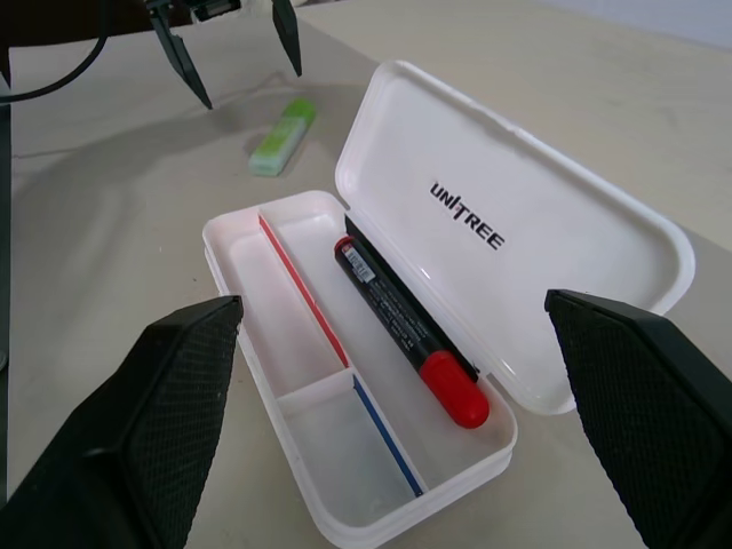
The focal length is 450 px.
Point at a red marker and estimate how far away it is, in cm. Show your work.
Location: (411, 333)
Edge pixels: (397, 342), (423, 322)
Span in pixels = √((423 − 397)² + (342 − 322)²) = 33 px
Real span ≈ 1.6 cm
Depth = focal length × real span ÷ span in pixels = 450 × 1.6 ÷ 33 = 21.8 cm
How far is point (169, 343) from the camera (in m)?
0.071
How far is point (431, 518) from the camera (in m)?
0.171
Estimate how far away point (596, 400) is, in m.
0.082
